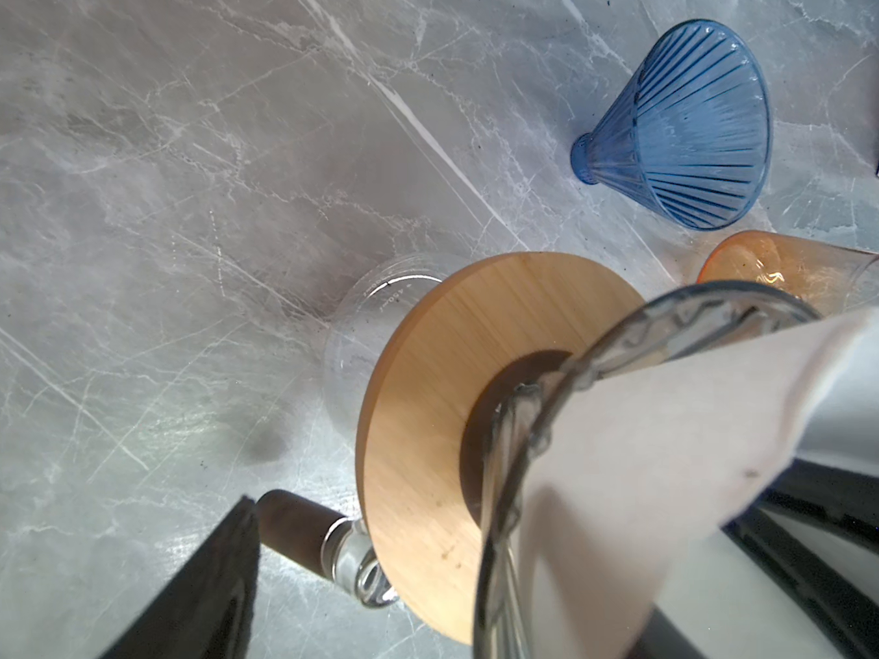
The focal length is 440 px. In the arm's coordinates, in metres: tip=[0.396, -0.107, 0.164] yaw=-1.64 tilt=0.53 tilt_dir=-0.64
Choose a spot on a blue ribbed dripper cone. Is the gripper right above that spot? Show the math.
Blue ribbed dripper cone: at (684, 128)
Spot straight below the gripper: (365, 466)
Gap right in the picture ≈ 0.208 m
Gap up in the picture ≈ 0.127 m
Picture right, in the arm's axes = (cos(yaw), sin(yaw)) = (cos(-1.64), sin(-1.64)) = (-0.069, -0.998)
Picture up, in the arm's axes = (-sin(yaw), cos(yaw)) = (0.998, -0.069)
Move = gap right × picture right + gap up × picture up = 0.208 × (-0.069, -0.998) + 0.127 × (0.998, -0.069) = (0.112, -0.216) m
Goal = tip + move = (0.396, -0.107) + (0.112, -0.216) = (0.508, -0.323) m
Length of the move = √(0.112² + (-0.216)²) = 0.243 m
Lined up (within 0.02 m)? 0.243 ≥ 0.02, so no
